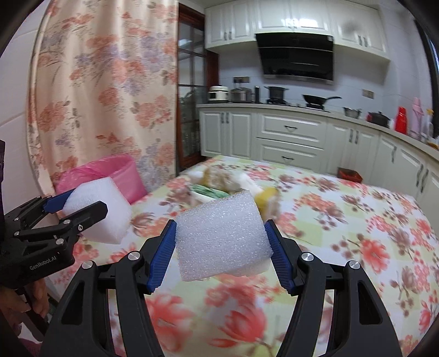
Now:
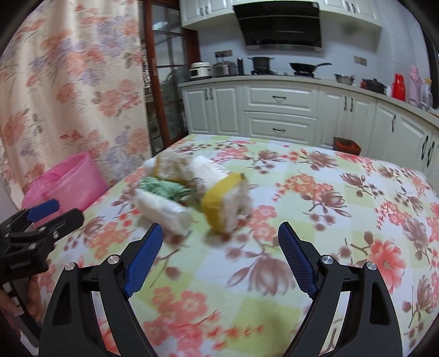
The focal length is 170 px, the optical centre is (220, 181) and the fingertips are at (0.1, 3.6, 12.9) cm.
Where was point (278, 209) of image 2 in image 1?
[297, 215]
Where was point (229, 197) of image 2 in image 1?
[271, 201]
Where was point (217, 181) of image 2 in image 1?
[257, 192]
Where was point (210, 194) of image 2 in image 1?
[258, 198]
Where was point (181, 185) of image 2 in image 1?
[227, 193]
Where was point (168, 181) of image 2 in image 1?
[217, 190]
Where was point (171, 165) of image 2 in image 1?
[218, 178]
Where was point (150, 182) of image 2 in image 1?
[201, 189]
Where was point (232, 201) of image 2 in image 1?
[271, 205]
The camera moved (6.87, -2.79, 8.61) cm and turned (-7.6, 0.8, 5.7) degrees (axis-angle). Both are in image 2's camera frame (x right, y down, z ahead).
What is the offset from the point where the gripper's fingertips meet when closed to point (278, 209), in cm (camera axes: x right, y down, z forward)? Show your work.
Same point in image 1: (297, 215)
Lens distortion: too large to triangulate
Depth by eye ≈ 22.5 cm
Right of the camera ≈ 8.1 cm
Down from the camera ≈ 3.8 cm
Offset = (right, down, depth) − fingertips = (8.1, 3.8, 22.5) − (0.1, 3.6, 12.9) = (8.0, 0.2, 9.6) cm
Would closing now pinch that exact spot? no
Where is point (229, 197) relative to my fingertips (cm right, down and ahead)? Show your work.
Same point in image 1: (271, 201)
Lens distortion: small
Without the rotation = (271, 201) rotated by (7.6, -0.8, -5.7) degrees = (269, 173)
Disparity in x = 269 − 229 = 40 px
Pixels from centre = 269 − 220 = 49 px
Depth = (focal length × move right − pixels from centre × move ahead) / disparity = (170 × 6.87 − 49 × 8.61) / 40 = (1167.9 − 421.89) / 40 = 746.01 / 40 = 18.7 cm
Right of the camera = (x − centre x) × depth / focal length = (229 − 220) × 18.7 / 170 = 1.0 cm
Down from the camera = (y − centre y) × depth / focal length = (197 − 181) × 18.7 / 170 = 1.8 cm
Offset = (right, down, depth) − fingertips = (1.0, 1.8, 18.7) − (0.1, 3.6, 12.9) = (0.9, -1.8, 5.8) cm
Would closing now pinch that exact spot? no
